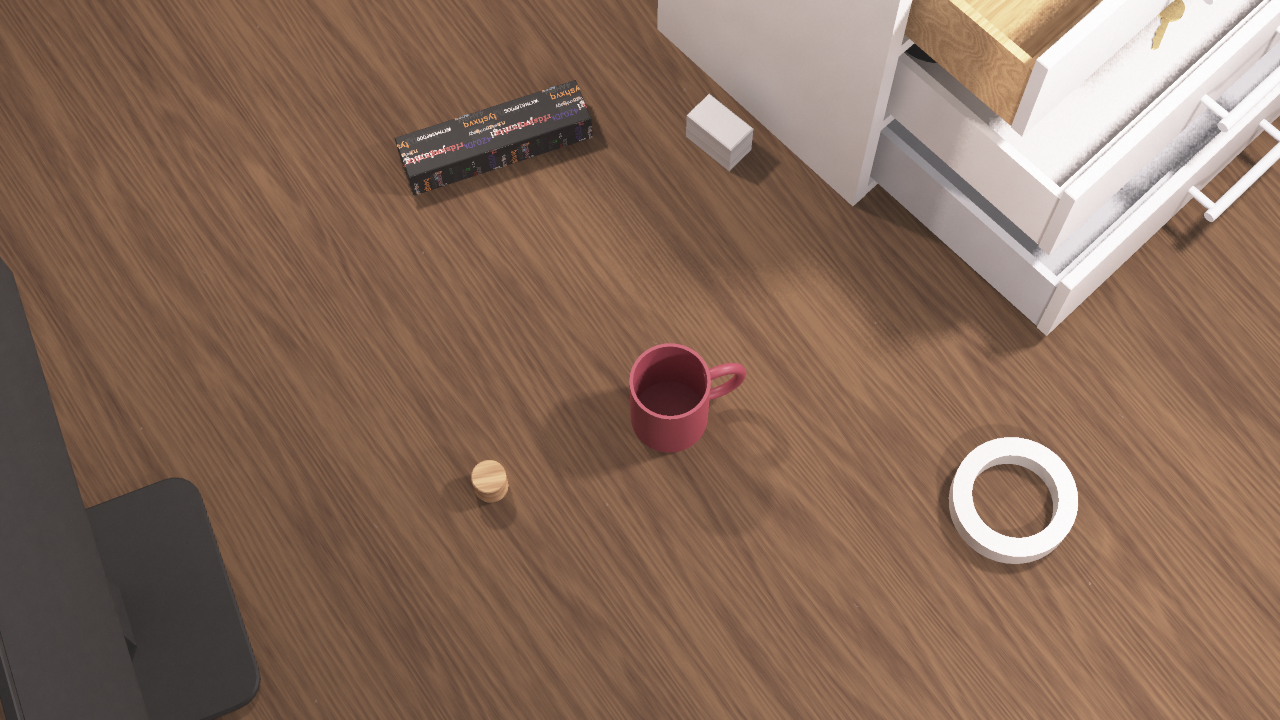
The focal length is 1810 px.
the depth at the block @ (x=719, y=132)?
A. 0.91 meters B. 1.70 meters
B
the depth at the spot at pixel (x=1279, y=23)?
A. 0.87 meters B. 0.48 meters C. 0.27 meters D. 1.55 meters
D
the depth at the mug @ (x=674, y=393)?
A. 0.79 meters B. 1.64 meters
B
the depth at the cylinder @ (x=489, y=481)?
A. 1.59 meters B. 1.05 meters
A
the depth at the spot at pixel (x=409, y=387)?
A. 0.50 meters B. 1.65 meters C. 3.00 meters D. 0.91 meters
B
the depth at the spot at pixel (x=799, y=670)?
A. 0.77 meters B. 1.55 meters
B
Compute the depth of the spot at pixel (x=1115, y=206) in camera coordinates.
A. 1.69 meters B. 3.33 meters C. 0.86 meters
A
